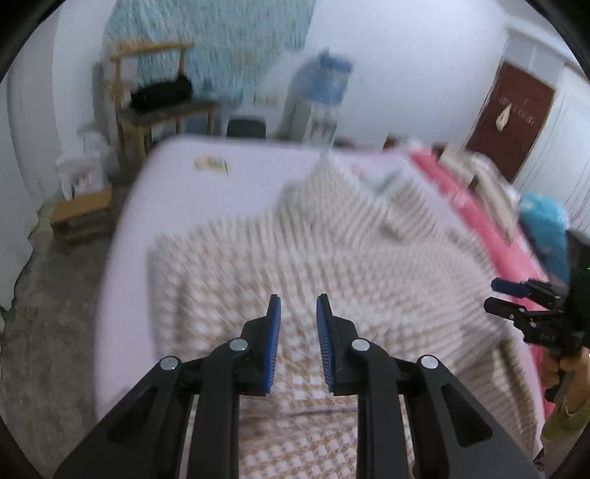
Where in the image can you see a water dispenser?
(321,100)

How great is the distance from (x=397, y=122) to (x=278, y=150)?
1.746m

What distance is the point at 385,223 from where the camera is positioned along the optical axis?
0.289 m

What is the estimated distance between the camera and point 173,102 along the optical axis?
71.7 centimetres

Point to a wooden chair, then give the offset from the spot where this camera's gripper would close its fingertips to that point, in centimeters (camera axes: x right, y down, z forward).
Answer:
[141, 117], offset (-57.5, -52.5, 47.1)

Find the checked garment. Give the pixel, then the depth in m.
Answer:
(332, 265), 0.210 m

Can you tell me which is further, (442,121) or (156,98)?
(442,121)

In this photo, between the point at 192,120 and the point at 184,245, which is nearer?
the point at 184,245

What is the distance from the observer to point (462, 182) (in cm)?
46.7

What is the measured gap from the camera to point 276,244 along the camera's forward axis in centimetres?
22.3

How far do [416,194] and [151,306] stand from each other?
0.374m

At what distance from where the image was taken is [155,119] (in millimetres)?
623

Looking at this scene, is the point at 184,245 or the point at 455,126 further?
the point at 455,126

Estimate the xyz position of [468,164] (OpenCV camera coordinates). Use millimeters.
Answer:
(491, -235, 469)

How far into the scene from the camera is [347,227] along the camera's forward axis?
25.9 centimetres

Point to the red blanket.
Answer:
(461,195)

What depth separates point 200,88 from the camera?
1.090 metres

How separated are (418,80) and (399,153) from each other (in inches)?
62.86

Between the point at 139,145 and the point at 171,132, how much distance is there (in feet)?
2.503

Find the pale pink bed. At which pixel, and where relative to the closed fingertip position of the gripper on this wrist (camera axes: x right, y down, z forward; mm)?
(177, 177), offset (-170, -137, 156)

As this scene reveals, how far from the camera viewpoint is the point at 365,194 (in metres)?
0.296

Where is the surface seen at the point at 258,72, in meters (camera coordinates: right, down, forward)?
(-0.236, -1.155, 1.145)
